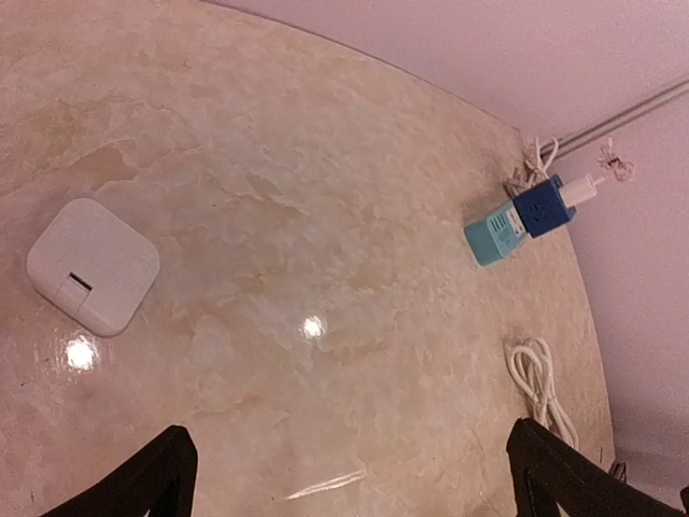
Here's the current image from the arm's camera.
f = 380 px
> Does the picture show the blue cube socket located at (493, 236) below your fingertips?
nope
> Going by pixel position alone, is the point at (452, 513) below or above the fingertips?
below
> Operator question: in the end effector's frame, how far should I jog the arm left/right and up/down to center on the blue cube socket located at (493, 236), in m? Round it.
right: 0.16, down: 0.06
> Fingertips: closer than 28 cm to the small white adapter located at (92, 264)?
yep
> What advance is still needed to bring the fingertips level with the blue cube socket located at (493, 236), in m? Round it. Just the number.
0.30
